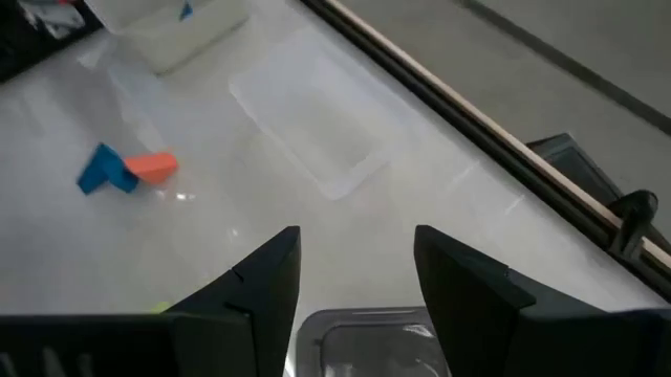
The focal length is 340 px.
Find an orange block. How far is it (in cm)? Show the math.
Position in the image: (152, 167)
Edges: (131, 172), (177, 165)
Apparent span = sqrt((177 - 131)**2 + (172 - 165)**2) = 47 px
Actual span ~ 5.4 cm
Depth = focal length * actual span / apparent span = 340 * 5.4 / 47 = 39.1 cm
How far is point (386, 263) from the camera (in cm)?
36.3
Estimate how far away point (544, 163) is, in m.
0.381
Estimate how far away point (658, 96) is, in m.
1.358
